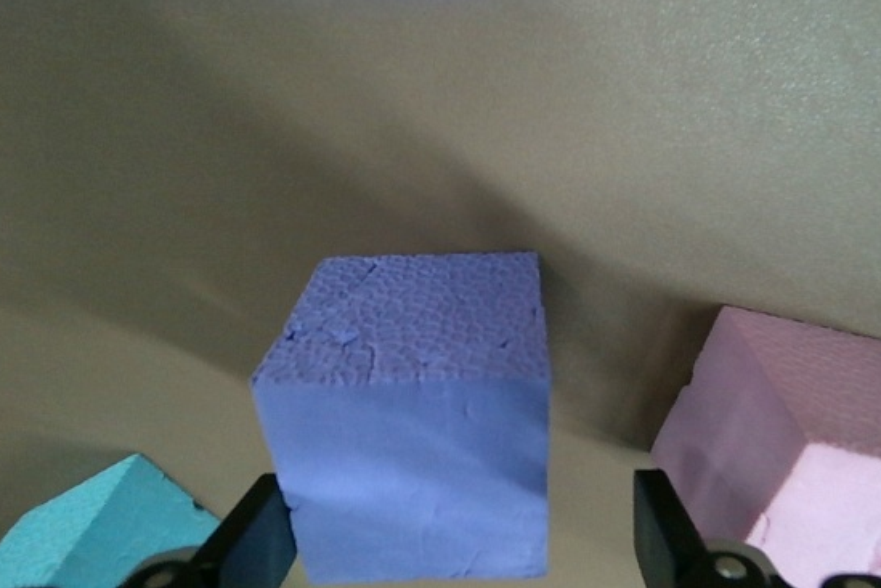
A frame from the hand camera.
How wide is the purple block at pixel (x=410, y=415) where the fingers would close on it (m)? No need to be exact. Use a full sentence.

The purple block at pixel (x=410, y=415) is approximately 0.06 m in width.

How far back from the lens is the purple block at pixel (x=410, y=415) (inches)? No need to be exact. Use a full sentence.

From the viewpoint of this photo, the purple block at pixel (x=410, y=415) is 5 in away.

